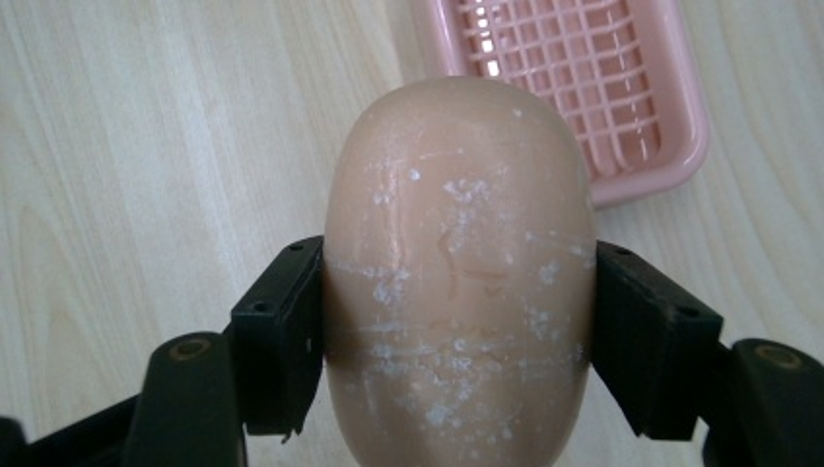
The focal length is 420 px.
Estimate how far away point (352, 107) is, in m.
0.17
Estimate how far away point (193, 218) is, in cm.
17.1
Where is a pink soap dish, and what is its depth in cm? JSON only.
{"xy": [593, 53], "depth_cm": 15.9}
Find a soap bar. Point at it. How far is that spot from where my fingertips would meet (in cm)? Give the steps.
Where the fingertips would meet: pixel (444, 265), depth ≈ 11.2 cm
Soap bar: pixel (459, 244), depth ≈ 7.1 cm
Forward = object depth − fingertip depth = 7.1 − 11.2 = -4.1 cm
Right of the fingertips ≈ -0.1 cm
Down from the fingertips ≈ -0.7 cm
Total distance = √(forward² + right² + down²) = √((-4.1)² + (-0.1)² + (-0.7)²) = 4.2 cm
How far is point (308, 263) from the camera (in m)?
0.08
